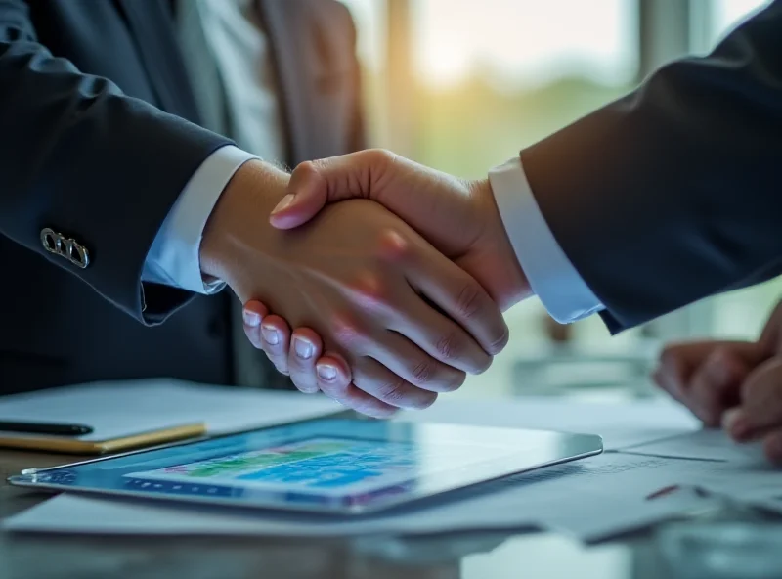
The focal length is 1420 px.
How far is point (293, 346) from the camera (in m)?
0.707
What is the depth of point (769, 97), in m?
0.670
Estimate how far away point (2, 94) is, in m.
0.747
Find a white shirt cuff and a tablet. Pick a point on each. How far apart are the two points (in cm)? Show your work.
White shirt cuff: at (540, 248), depth ≈ 71.6 cm
Tablet: at (322, 464), depth ≈ 59.7 cm
Gap across the image ≈ 14.0 cm
Depth gap = 71.6 − 59.7 = 11.9 cm
Straight-line distance = √(gap across the image² + depth gap²) = √(14.0² + 11.9²) = 18.4 cm
